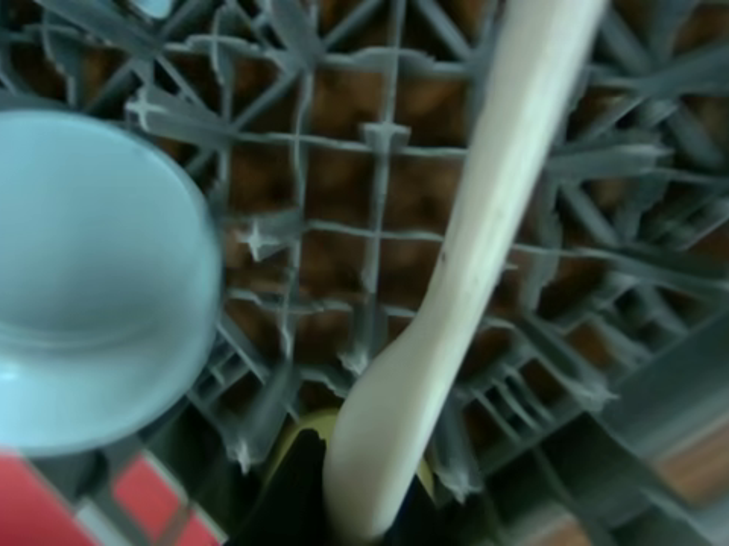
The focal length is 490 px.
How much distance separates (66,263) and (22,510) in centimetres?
22.5

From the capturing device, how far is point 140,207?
0.162 m

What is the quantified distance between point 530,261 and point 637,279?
4.9 cm

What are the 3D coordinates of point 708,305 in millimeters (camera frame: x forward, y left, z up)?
(235, -160, -15)

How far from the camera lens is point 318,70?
223 mm

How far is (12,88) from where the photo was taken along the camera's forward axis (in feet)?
0.730

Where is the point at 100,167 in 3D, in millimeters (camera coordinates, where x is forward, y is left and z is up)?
(161, 89, 35)

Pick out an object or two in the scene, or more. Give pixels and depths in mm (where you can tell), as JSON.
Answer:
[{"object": "white spoon", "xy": [500, 228]}, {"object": "grey rack", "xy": [319, 182], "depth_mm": 237}, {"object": "blue bowl", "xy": [31, 273], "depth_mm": 137}]

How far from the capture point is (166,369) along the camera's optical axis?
0.506 ft

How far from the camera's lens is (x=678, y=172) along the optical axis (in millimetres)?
226

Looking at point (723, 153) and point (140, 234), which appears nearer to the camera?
point (140, 234)

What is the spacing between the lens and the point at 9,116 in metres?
0.154

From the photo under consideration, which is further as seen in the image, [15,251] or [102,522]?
[102,522]

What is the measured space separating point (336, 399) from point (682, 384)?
0.514 feet

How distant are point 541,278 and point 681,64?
10.8cm

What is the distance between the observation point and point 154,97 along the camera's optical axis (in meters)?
0.150

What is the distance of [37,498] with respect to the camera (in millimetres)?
275

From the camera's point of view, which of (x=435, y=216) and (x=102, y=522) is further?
(x=435, y=216)
